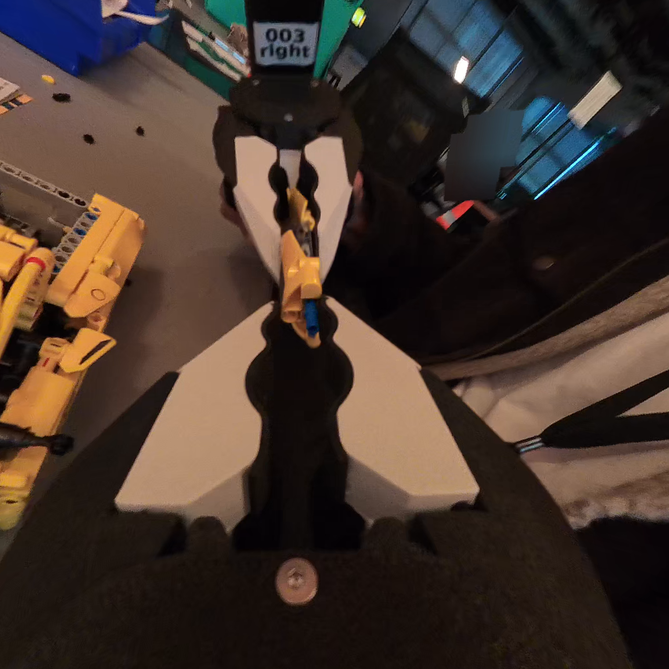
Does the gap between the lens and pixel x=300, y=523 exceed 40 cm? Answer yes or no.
no
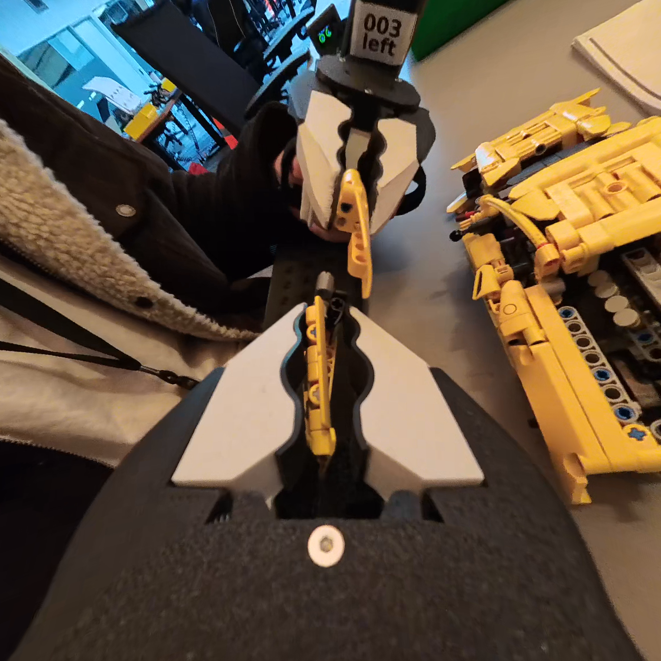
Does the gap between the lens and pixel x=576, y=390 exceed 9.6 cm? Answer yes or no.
yes
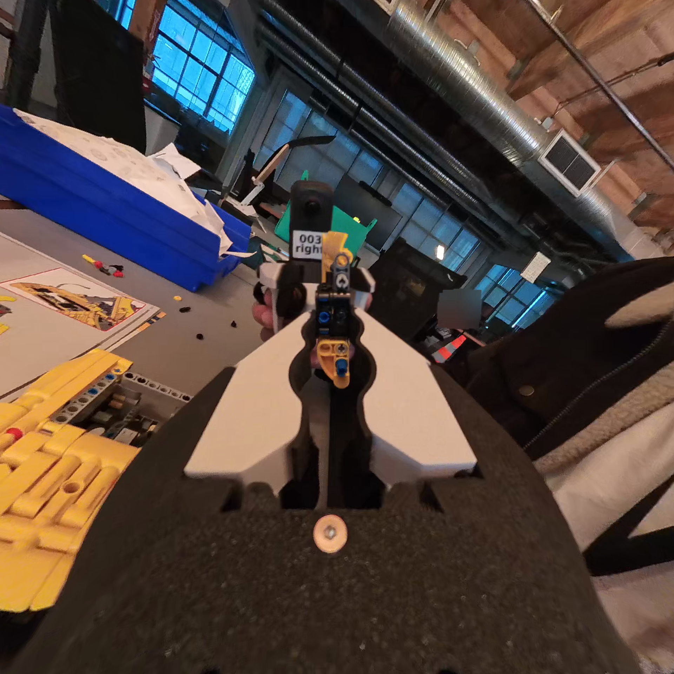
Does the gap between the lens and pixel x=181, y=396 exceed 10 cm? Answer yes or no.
yes
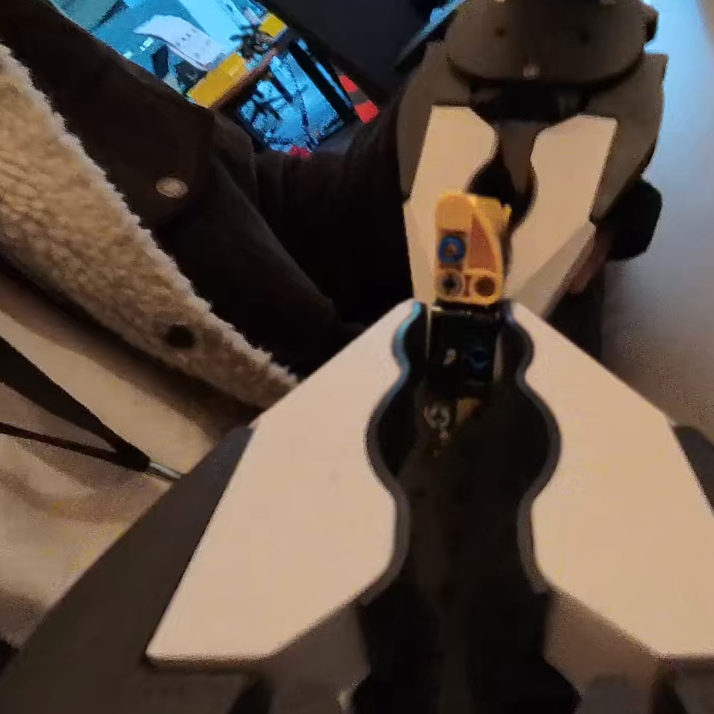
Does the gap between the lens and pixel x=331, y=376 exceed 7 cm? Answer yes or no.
yes
